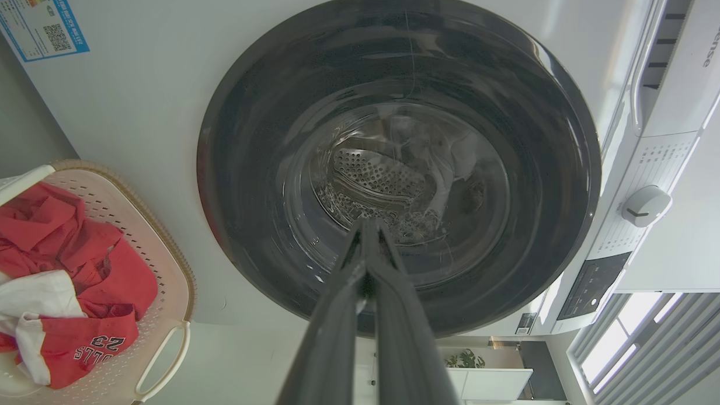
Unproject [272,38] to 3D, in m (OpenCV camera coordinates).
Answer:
(-0.084, -0.159, 0.279)

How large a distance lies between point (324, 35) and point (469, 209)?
0.264 meters

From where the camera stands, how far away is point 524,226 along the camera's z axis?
0.334 metres

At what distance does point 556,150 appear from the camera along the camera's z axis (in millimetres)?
281

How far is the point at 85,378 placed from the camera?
0.349m

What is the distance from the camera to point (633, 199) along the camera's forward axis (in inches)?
13.90

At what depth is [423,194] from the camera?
0.391 metres

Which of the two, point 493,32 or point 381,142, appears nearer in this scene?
point 493,32

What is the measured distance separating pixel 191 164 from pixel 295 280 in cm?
22.1

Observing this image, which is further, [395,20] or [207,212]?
[207,212]

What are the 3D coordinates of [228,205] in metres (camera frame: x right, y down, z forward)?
(-0.164, 0.004, 0.357)

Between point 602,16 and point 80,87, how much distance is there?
1.842 feet

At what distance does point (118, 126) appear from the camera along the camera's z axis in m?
0.355

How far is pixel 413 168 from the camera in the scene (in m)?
0.371

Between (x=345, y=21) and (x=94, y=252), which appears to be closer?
(x=345, y=21)

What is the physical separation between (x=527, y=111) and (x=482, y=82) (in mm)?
52

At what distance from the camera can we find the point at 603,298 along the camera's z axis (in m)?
0.456

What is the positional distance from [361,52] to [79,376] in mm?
521

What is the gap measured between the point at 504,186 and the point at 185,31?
38.2cm

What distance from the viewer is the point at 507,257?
362 millimetres

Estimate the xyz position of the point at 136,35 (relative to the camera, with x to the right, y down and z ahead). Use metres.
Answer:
(-0.238, -0.179, 0.300)
